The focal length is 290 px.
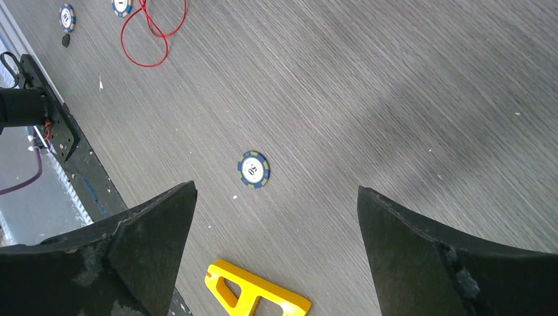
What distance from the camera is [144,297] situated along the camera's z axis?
96 mm

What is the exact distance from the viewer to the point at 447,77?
0.675 ft

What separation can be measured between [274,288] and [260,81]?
0.221m

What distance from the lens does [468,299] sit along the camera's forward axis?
6.4 centimetres

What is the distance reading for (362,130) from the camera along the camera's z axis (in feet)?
0.795

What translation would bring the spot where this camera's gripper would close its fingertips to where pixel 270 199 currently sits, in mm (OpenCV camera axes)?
(-7, 26, 152)

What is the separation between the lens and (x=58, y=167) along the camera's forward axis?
52.0cm

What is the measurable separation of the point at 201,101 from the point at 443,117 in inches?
9.62

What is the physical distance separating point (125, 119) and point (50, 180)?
28.1 cm

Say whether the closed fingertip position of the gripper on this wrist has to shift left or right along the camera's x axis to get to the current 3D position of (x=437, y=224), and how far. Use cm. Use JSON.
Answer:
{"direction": "right", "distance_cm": 5.5}

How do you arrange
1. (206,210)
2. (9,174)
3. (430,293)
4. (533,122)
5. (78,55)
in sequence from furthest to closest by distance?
1. (9,174)
2. (78,55)
3. (206,210)
4. (533,122)
5. (430,293)

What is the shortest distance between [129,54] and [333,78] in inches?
11.22

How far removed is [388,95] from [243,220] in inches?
7.95

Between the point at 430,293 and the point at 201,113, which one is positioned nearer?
the point at 430,293

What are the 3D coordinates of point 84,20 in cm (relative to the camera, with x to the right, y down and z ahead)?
(-28.6, -20.2, 41.1)

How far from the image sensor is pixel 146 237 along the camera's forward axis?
0.097 metres

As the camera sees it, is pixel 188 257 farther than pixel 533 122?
Yes

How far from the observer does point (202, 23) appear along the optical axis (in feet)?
1.006

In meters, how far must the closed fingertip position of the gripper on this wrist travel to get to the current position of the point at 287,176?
0.138

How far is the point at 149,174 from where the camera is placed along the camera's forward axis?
0.396 m

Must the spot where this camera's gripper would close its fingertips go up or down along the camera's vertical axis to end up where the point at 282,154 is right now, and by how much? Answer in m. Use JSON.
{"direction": "up", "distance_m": 0.021}

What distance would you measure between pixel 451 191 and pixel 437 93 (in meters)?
0.075

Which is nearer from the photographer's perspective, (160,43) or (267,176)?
(267,176)

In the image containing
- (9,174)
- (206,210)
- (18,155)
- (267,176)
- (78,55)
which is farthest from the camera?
(9,174)

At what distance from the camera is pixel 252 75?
0.287 meters

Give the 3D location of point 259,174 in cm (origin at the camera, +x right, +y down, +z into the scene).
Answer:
(-2.2, 1.6, 30.0)

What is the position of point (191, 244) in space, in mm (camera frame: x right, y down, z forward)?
(-119, 114, 377)
